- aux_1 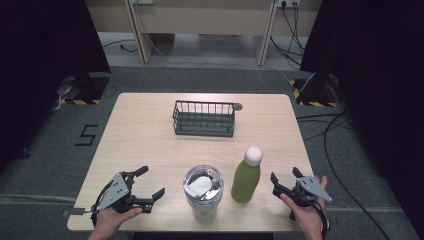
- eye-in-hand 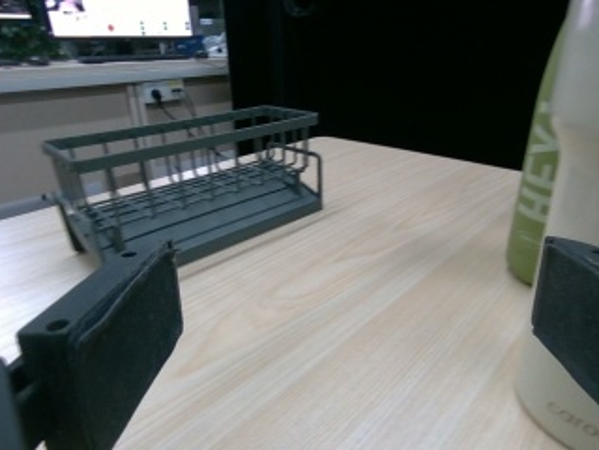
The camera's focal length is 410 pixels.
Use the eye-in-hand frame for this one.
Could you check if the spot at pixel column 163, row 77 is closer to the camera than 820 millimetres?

No.

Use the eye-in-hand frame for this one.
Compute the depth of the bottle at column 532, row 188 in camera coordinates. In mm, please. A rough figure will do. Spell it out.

Two hundred sixty-nine millimetres.

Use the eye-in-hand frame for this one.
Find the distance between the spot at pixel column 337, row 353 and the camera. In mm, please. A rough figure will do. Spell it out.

Two hundred forty-five millimetres.

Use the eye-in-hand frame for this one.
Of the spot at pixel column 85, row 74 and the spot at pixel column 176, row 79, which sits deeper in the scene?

The spot at pixel column 176, row 79.

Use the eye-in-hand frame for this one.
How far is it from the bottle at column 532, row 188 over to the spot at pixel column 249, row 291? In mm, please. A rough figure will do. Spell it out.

Two hundred sixteen millimetres.

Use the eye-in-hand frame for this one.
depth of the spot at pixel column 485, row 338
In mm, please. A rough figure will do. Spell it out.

Two hundred forty-eight millimetres.

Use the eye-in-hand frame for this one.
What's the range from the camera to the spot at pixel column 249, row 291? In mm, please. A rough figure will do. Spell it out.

Three hundred eleven millimetres.

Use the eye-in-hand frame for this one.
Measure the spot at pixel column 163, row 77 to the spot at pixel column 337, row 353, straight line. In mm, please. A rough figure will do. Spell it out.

One thousand six hundred eighty millimetres.

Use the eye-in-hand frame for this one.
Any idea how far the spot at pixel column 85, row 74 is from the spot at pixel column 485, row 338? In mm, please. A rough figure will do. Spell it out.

One thousand six hundred three millimetres.

